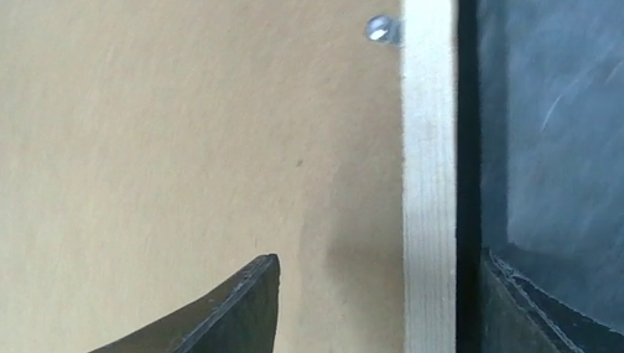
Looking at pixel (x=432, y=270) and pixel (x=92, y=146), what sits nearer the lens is pixel (x=432, y=270).
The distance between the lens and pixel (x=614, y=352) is 73 mm.
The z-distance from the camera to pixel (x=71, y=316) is 261 mm.
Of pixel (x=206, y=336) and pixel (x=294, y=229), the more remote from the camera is pixel (x=294, y=229).
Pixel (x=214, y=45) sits 212 mm from the camera.
